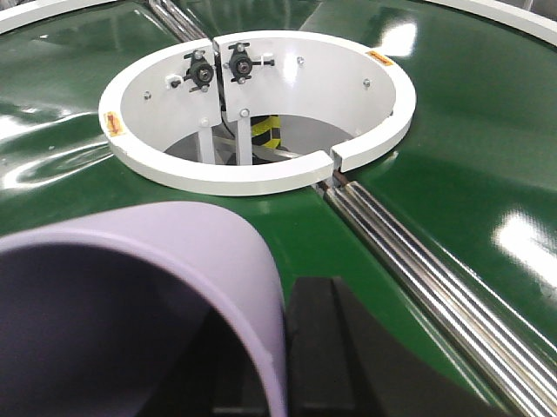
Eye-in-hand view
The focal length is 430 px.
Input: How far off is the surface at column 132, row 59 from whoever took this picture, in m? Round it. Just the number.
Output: 1.06
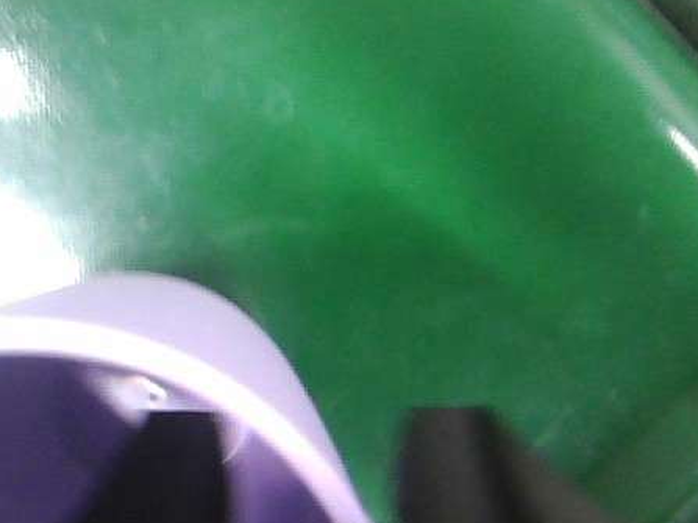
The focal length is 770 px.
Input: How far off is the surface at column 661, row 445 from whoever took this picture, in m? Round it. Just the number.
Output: 0.19
